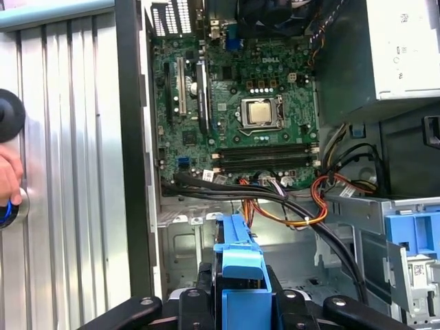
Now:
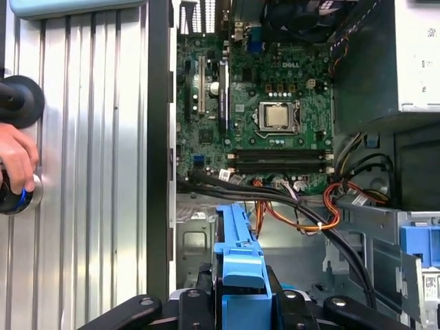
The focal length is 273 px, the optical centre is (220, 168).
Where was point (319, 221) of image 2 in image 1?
[306, 216]
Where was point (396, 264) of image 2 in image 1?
[383, 254]
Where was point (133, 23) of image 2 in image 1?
[109, 28]
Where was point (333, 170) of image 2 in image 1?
[319, 163]
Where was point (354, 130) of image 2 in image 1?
[337, 121]
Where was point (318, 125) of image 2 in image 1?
[302, 119]
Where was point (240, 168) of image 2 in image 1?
[225, 167]
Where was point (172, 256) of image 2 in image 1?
[155, 261]
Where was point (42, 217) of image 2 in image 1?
[30, 230]
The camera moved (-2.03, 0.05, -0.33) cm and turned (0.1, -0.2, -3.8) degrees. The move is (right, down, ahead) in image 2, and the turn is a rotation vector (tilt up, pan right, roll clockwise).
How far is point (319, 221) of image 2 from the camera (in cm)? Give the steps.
Match in image 1: (306, 216)
Lens distortion: small
Without the rotation = (306, 216) rotated by (-0.1, 0.2, 3.8) degrees = (304, 222)
Disparity in x = 304 − 319 = -15 px
Pixels from centre = 304 − 220 = 84 px
Depth = (focal length × move right − pixels from centre × move ahead) / disparity = (273 × (-2.03) − 84 × (-0.33)) / (-15) = (-554.19 − (-27.72)) / (-15) = -526.47 / (-15) = 35.1 cm
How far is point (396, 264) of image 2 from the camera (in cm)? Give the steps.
Match in image 1: (383, 254)
Lens distortion: small
Without the rotation = (383, 254) rotated by (-0.1, 0.2, 3.8) degrees = (378, 265)
Disparity in x = 378 − 396 = -18 px
Pixels from centre = 378 − 220 = 158 px
Depth = (focal length × move right − pixels from centre × move ahead) / disparity = (273 × (-2.03) − 158 × (-0.33)) / (-18) = (-554.19 − (-52.14)) / (-18) = -502.05 / (-18) = 27.9 cm
